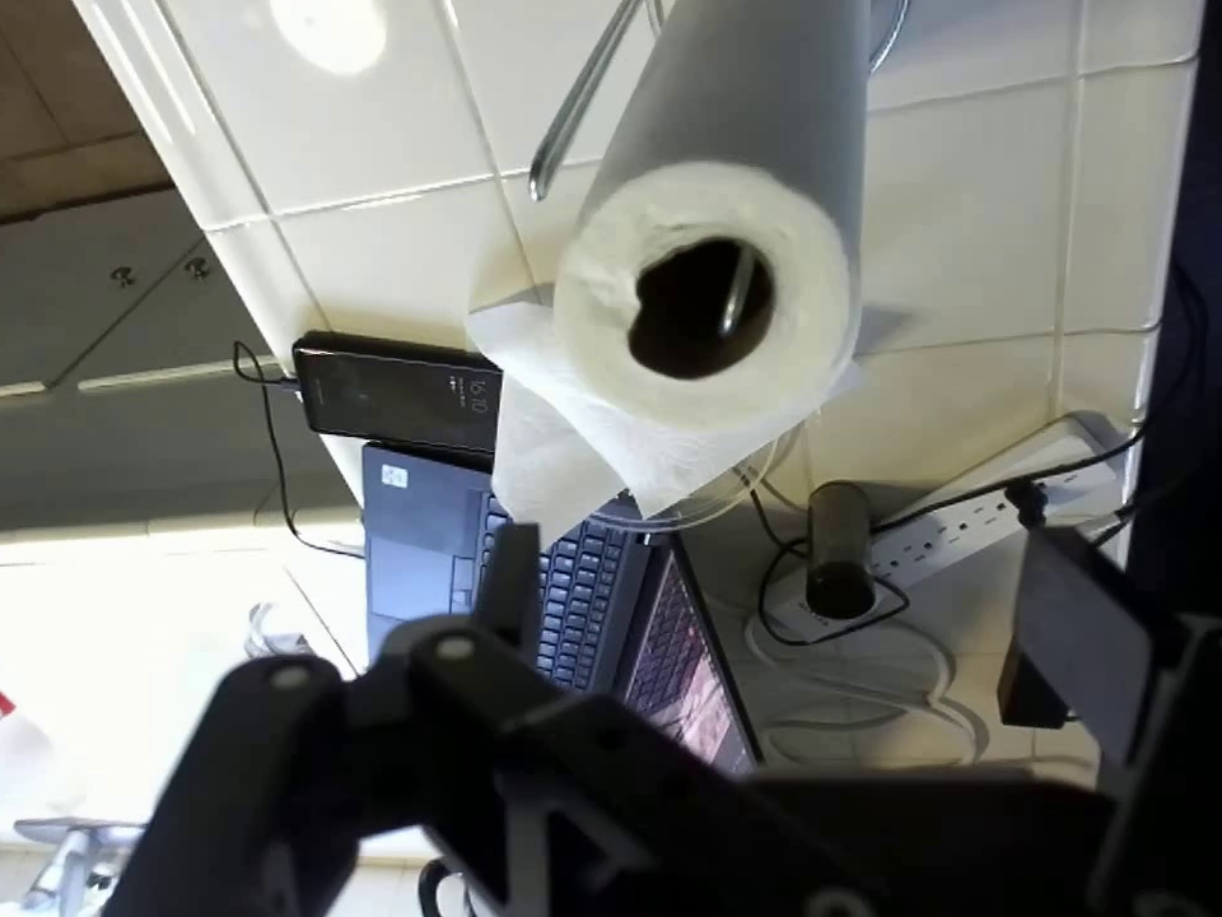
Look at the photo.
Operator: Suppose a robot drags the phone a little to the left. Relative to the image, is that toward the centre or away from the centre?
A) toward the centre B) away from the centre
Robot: B
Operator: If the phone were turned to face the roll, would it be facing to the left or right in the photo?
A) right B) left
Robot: A
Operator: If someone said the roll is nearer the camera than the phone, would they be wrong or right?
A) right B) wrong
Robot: A
